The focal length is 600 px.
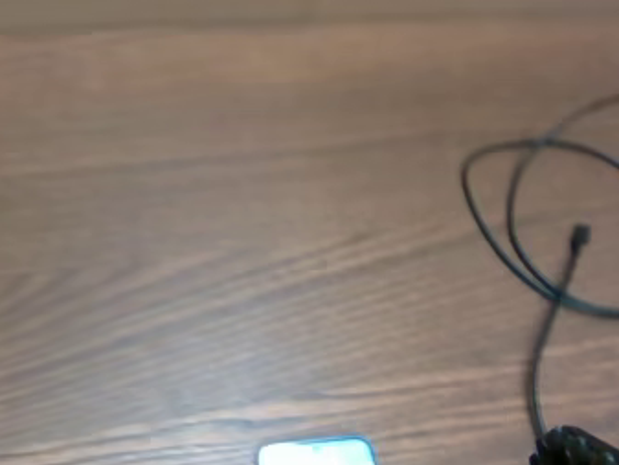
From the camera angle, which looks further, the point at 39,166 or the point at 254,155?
the point at 254,155

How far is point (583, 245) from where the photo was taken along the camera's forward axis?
1.827 feet

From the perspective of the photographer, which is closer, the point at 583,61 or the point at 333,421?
the point at 333,421

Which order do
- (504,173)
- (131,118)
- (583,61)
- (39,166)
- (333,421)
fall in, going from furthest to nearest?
(583,61) > (504,173) > (131,118) > (39,166) > (333,421)

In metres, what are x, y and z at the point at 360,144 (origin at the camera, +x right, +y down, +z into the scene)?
(0.044, -0.079, 0.554)

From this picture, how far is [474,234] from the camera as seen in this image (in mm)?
531

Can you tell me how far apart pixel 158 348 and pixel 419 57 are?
1.347 ft

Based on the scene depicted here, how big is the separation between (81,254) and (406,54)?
1.295ft

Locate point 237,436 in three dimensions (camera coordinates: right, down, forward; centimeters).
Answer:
(-4.7, 13.3, 38.4)

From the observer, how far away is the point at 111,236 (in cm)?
43.4

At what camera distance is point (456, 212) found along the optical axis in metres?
0.540

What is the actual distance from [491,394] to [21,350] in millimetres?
334

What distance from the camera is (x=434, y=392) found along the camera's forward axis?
443mm

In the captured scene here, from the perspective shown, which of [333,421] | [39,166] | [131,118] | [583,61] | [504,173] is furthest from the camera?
[583,61]

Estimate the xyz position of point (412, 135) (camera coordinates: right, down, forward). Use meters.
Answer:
(0.092, -0.090, 0.576)

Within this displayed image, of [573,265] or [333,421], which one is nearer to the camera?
[333,421]

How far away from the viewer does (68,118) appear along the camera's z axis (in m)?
0.481

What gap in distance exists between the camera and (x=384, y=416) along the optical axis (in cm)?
42.2

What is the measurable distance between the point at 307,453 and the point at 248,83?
33.3 centimetres

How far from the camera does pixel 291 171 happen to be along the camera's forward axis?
51.5cm

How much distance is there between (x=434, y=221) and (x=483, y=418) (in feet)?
0.540

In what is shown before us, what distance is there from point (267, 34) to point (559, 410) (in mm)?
418

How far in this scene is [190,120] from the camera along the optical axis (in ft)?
1.690
